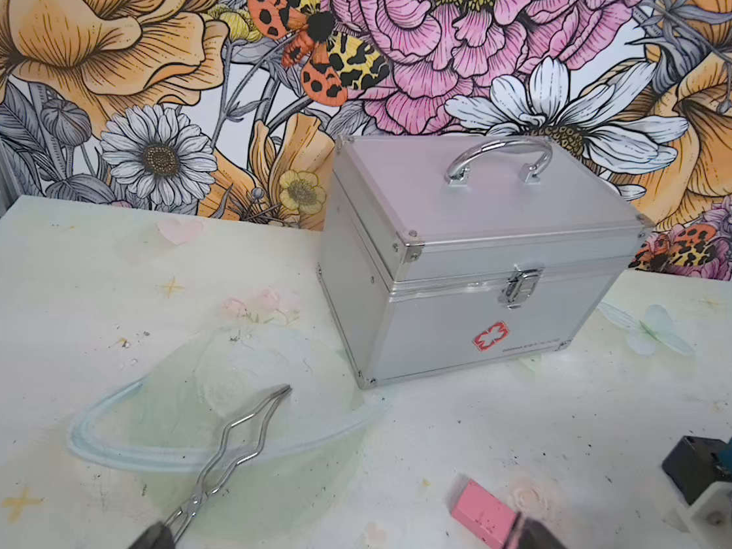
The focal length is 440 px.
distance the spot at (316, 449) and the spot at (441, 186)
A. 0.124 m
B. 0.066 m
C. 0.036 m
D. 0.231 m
D. 0.231 m
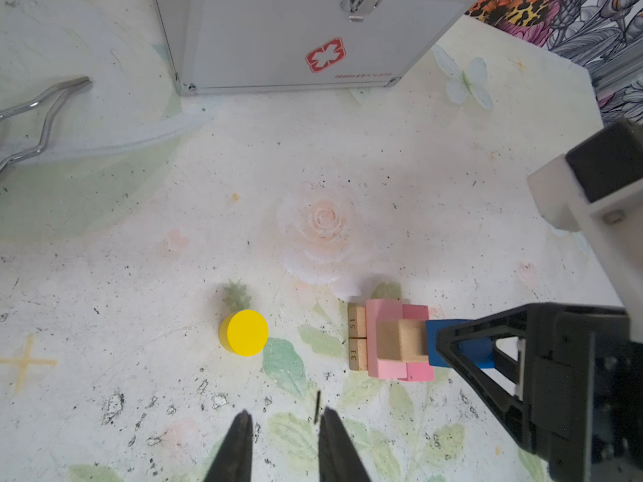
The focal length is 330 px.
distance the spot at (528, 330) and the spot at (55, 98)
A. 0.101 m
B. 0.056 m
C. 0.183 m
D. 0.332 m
D. 0.332 m
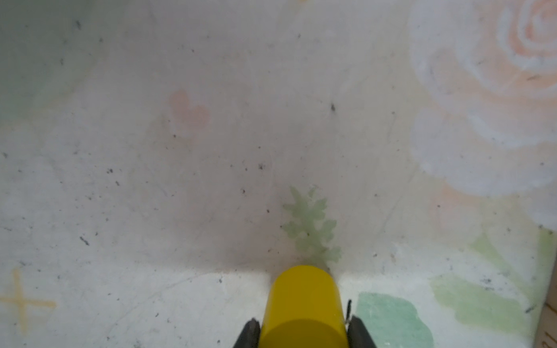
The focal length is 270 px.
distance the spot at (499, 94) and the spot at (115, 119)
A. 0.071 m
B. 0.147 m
B. 0.147 m
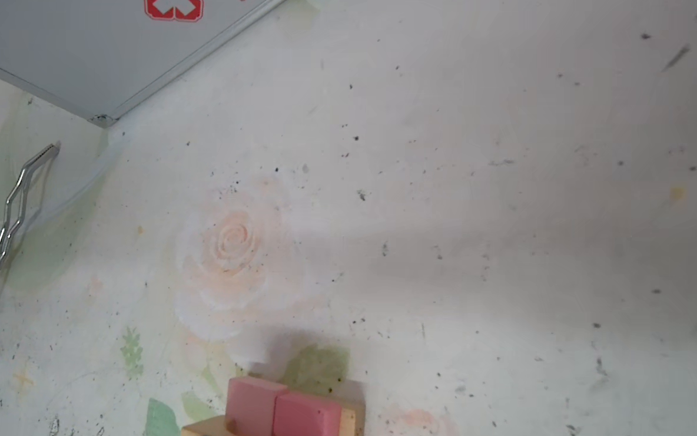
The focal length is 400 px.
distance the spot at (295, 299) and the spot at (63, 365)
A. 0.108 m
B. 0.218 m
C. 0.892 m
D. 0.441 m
B. 0.218 m
